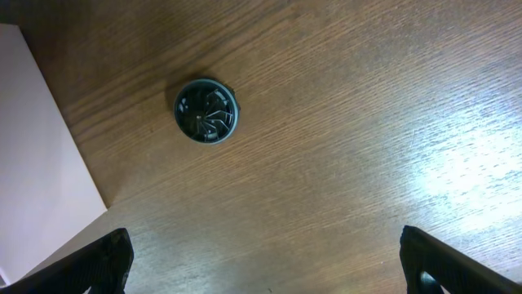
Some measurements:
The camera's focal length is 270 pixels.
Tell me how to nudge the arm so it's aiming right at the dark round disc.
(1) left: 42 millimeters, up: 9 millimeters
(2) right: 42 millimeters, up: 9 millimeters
1
